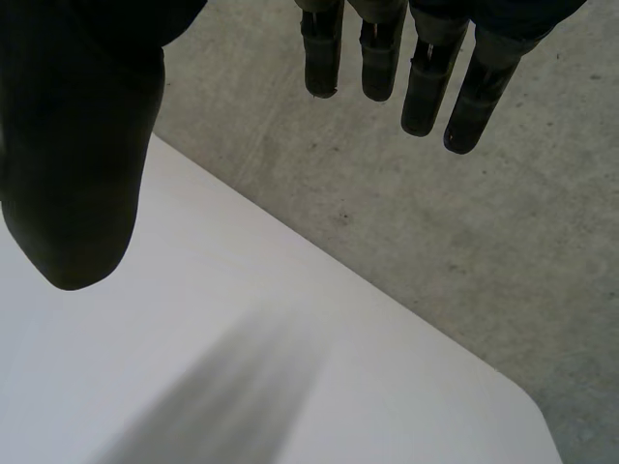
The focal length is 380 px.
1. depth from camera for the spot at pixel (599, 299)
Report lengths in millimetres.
around 585 mm
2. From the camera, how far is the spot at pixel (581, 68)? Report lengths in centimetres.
around 52.6 cm
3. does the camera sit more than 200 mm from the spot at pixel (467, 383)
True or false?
true
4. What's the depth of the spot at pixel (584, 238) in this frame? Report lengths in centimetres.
around 57.3 cm
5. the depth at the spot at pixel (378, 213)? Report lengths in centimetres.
around 66.0 cm
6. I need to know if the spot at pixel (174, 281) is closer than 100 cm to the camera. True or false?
true
